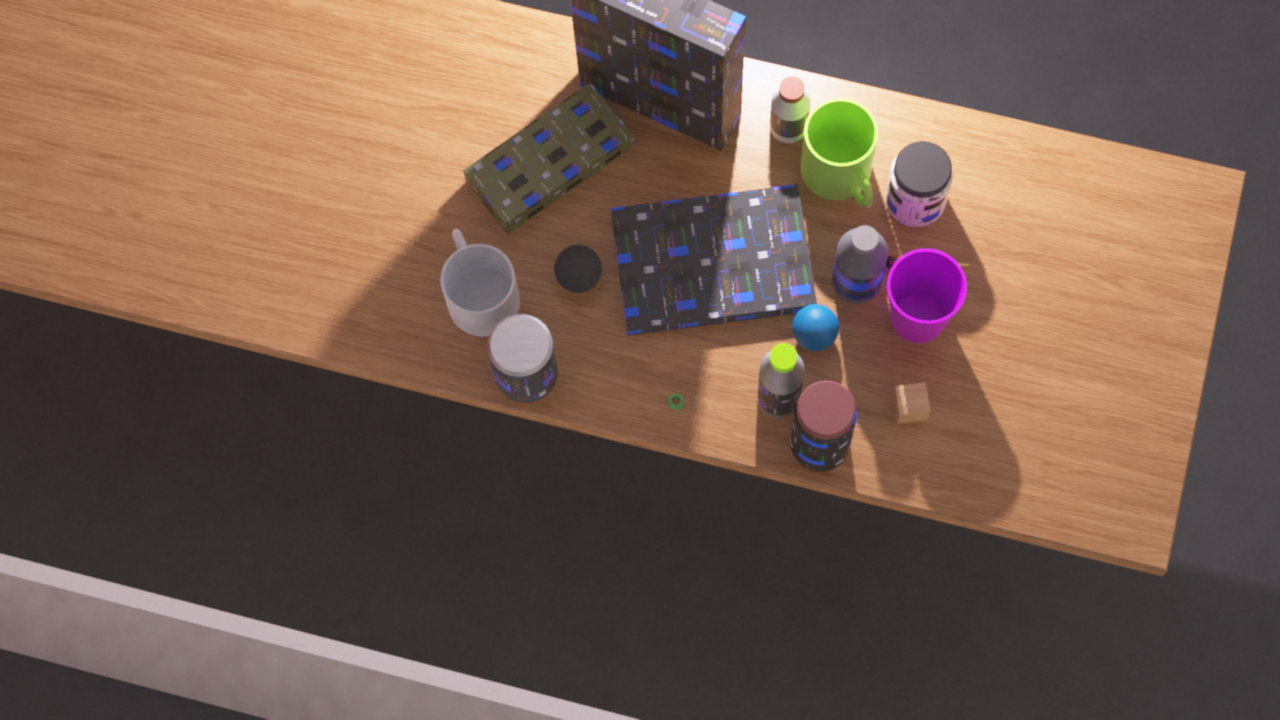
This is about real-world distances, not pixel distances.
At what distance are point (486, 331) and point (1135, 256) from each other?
0.772m

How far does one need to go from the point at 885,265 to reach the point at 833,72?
36.23 inches

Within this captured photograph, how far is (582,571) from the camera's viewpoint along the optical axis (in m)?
3.266

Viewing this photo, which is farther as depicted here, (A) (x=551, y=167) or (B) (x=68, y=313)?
(B) (x=68, y=313)

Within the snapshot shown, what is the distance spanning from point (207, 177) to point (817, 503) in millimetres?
1023

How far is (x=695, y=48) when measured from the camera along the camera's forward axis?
99.87 inches

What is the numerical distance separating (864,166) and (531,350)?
17.69 inches

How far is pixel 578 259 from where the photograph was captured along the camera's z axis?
2.673 meters

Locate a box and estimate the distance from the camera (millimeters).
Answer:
(665, 61), 2609 millimeters

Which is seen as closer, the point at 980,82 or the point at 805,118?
the point at 805,118

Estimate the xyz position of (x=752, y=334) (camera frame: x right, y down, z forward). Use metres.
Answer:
(0.132, -0.030, 2.700)

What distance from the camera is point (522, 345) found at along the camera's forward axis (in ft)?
8.486

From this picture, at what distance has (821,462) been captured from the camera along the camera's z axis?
2602 millimetres

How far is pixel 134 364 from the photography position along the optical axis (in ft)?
11.083

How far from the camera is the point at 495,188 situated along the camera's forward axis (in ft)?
8.939

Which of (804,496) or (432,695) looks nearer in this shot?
(432,695)

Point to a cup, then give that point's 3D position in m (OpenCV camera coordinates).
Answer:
(924, 293), at (0.335, -0.078, 2.702)

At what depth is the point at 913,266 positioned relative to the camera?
263.8 centimetres

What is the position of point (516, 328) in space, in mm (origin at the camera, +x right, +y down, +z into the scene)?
(-139, -36, 2593)
